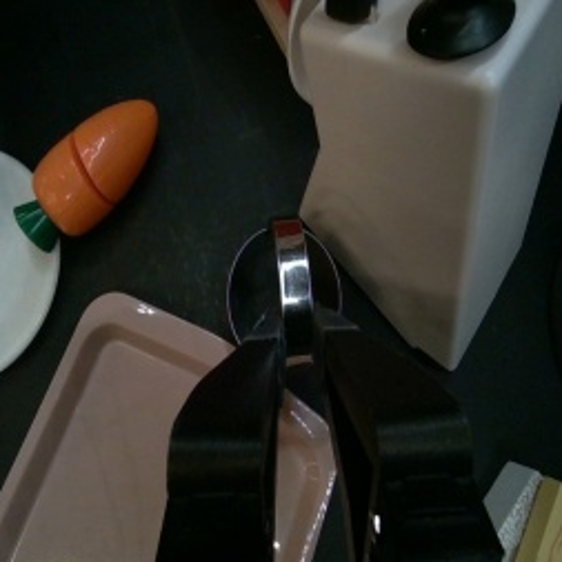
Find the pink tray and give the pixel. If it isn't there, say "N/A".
[129, 420]
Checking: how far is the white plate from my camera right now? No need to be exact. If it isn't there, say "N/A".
206 mm, roughly.
